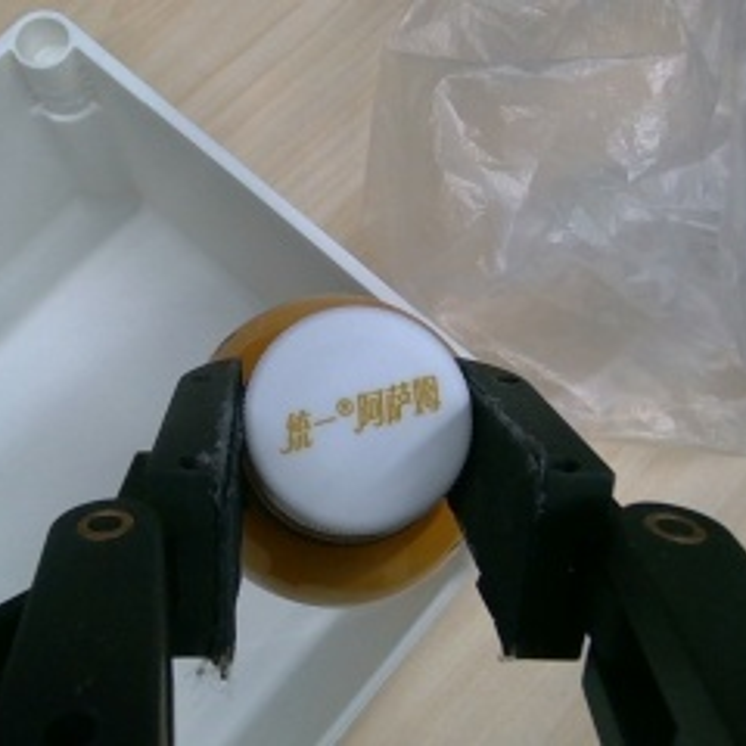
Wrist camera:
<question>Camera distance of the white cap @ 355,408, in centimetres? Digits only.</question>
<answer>9</answer>
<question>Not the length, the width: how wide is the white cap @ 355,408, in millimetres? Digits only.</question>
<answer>31</answer>
